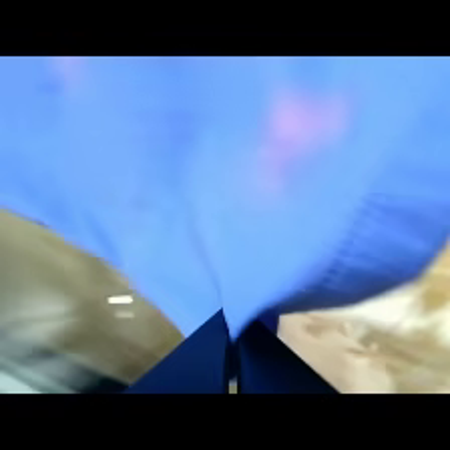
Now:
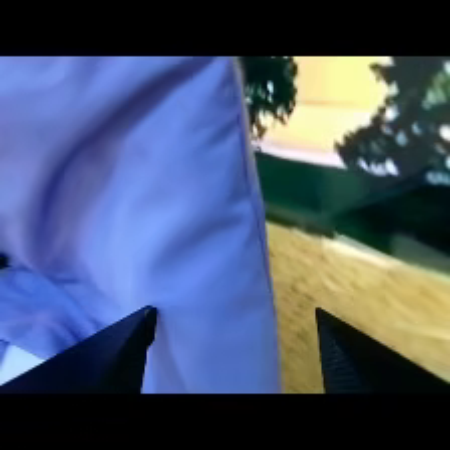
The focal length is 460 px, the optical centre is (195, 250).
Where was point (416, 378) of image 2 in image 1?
on the gripper
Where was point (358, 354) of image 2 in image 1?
on the gripper
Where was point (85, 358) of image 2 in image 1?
on the gripper
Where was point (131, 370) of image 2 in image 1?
on the gripper
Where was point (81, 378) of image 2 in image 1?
on the gripper
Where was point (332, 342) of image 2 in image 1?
on the gripper
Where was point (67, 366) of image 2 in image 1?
on the gripper
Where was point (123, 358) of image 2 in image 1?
on the gripper
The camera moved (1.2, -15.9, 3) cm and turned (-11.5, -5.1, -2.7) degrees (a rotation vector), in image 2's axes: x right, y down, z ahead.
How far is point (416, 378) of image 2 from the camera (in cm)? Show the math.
Match in image 1: it moves with the camera, so can't triangulate
Depth ≈ 11.0 cm
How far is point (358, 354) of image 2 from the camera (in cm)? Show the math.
Match in image 1: it moves with the camera, so can't triangulate
Depth ≈ 12.6 cm
